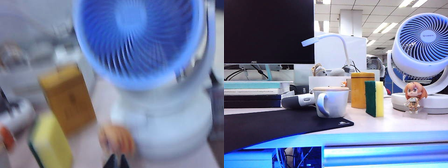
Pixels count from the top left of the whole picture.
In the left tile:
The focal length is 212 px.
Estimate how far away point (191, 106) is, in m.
0.416
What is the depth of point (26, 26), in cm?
77.0
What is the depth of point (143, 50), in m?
0.321
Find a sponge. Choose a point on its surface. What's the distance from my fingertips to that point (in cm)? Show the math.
Where the fingertips would meet: pixel (117, 155), depth ≈ 9.6 cm
Sponge: pixel (52, 148), depth ≈ 34.1 cm
Ahead = object depth − fingertip depth = 34.1 − 9.6 = 24.5 cm
Right of the fingertips ≈ -12.6 cm
Down from the fingertips ≈ 8.4 cm
Distance = √(ahead² + right² + down²) = √(24.5² + (-12.6)² + 8.4²) = 28.8 cm
